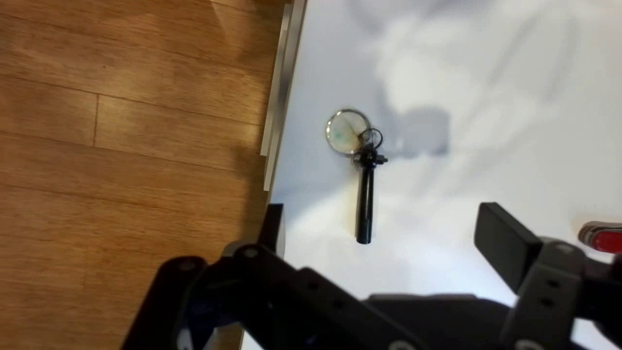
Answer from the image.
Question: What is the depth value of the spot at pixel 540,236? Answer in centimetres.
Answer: 28.4 cm

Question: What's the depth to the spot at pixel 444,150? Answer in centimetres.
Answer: 26.1 cm

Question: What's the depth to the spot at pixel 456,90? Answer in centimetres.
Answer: 25.3 cm

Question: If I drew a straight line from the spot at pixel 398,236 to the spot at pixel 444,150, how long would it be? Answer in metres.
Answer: 0.072 m

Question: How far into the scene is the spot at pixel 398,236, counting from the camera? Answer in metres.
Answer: 0.271 m

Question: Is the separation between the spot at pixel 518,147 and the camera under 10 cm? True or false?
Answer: false

